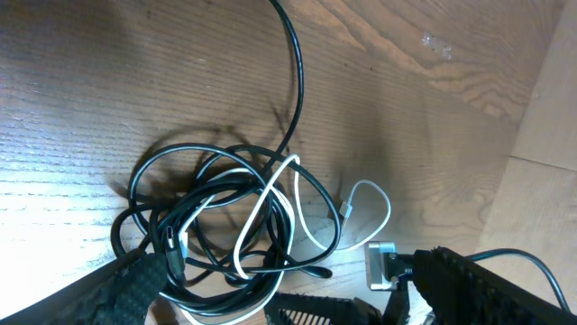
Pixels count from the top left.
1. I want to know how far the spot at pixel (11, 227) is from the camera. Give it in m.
0.155 m.
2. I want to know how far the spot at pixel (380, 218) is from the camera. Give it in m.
0.402 m.
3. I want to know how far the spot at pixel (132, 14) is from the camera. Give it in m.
0.162 m.
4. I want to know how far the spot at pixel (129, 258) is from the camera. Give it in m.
0.083 m.
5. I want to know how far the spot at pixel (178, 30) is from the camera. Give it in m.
0.179 m.
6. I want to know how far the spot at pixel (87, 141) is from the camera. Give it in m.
0.166 m.
